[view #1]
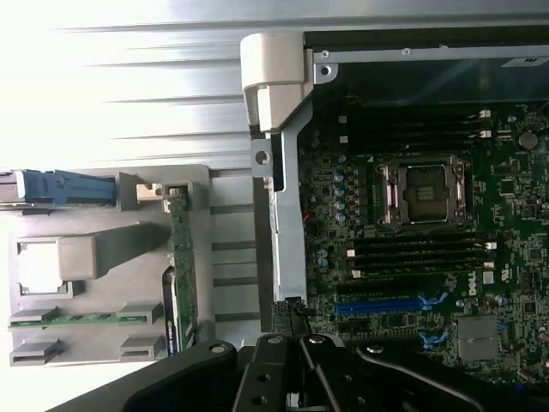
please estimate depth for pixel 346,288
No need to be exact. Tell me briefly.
Close to 354 millimetres.

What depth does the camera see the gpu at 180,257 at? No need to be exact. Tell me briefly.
That's 299 millimetres.

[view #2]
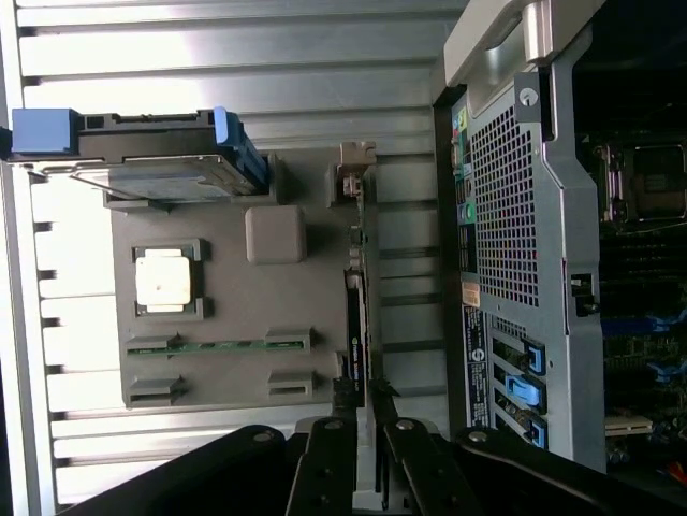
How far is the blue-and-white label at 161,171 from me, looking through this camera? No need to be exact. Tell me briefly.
The camera is 220 millimetres from the blue-and-white label at 161,171.

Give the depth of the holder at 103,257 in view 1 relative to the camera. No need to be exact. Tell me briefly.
I'd estimate 231 millimetres.

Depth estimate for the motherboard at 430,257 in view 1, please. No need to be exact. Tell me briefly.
Its depth is about 355 millimetres.

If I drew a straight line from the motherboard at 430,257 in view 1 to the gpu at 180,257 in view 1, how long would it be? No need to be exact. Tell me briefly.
Estimated: 254 millimetres.

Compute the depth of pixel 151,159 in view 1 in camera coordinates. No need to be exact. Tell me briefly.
Maybe 366 millimetres.

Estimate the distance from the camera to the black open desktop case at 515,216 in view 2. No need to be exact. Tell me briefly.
About 239 millimetres.

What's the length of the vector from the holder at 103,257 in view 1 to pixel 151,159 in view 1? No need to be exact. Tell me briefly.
About 161 millimetres, straight-line.

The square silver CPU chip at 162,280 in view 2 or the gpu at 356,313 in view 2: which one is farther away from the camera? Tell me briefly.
The farther one is the square silver CPU chip.

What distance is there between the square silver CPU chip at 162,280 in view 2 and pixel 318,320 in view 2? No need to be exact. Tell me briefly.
Somewhere around 128 millimetres.

